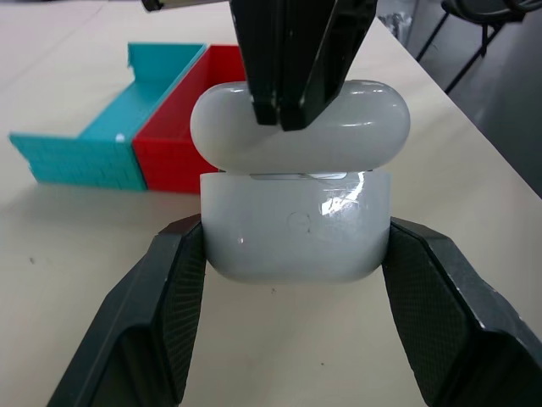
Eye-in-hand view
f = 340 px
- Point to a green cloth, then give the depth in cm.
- This photo doesn't show any green cloth.
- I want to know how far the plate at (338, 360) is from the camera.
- I don't see the plate anywhere in the frame.
